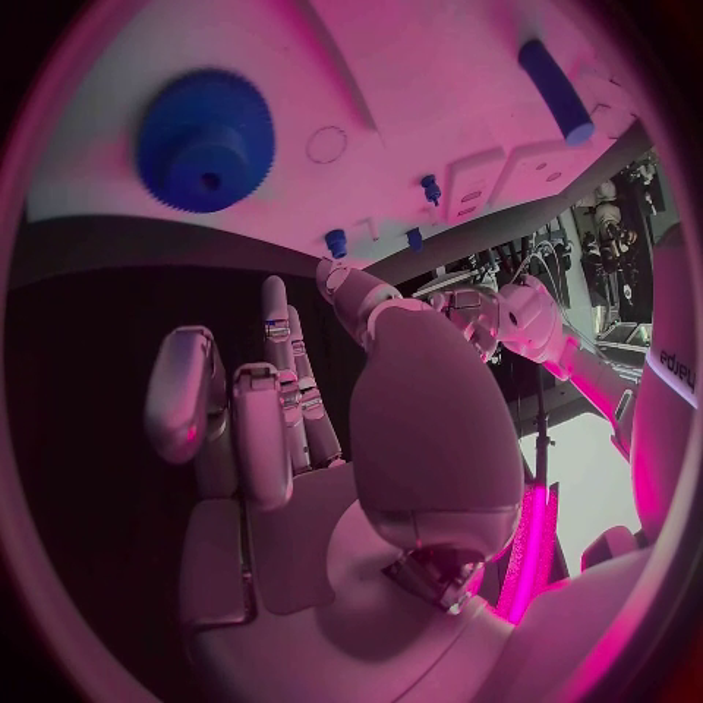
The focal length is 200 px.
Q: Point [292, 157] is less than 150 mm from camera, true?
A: yes
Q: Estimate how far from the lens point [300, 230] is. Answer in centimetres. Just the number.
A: 16.4
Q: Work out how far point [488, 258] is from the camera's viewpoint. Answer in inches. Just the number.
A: 41.7
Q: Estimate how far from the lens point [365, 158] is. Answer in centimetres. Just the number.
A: 10.5
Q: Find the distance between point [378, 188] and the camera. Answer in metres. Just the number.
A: 0.140
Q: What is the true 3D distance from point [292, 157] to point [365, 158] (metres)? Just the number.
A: 0.048
